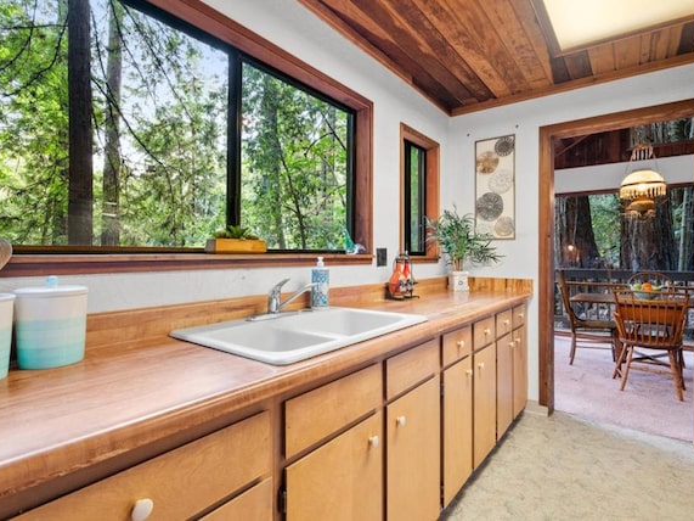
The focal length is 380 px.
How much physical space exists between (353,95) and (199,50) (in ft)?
2.76

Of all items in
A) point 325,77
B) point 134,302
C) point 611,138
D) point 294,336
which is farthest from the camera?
point 611,138

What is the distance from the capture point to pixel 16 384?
723 millimetres

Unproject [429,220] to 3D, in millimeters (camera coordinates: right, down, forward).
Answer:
(609, -292, 2851)

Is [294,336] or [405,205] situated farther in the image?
[405,205]

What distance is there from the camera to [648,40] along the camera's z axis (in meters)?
2.16

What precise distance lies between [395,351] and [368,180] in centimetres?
120

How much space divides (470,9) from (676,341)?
9.77 ft

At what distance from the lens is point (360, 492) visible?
3.58 ft

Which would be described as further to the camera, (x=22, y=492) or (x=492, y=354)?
(x=492, y=354)

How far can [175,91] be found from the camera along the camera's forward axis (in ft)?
4.71

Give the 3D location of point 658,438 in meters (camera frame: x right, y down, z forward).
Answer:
(1.94, 1.11, 2.44)

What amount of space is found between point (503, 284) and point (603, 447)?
116cm

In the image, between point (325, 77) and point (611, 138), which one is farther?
point (611, 138)

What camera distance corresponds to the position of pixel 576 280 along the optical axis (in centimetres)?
580

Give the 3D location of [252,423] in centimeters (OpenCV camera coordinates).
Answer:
(-19, 33, 78)

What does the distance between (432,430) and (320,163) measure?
1.42 metres

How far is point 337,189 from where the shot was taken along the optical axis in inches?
86.8

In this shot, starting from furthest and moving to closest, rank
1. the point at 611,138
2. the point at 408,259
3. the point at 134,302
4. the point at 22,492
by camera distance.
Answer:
1. the point at 611,138
2. the point at 408,259
3. the point at 134,302
4. the point at 22,492

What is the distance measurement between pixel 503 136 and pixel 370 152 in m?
1.32

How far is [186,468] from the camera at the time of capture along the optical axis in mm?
671

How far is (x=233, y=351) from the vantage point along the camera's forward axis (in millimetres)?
965

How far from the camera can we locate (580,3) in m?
1.83
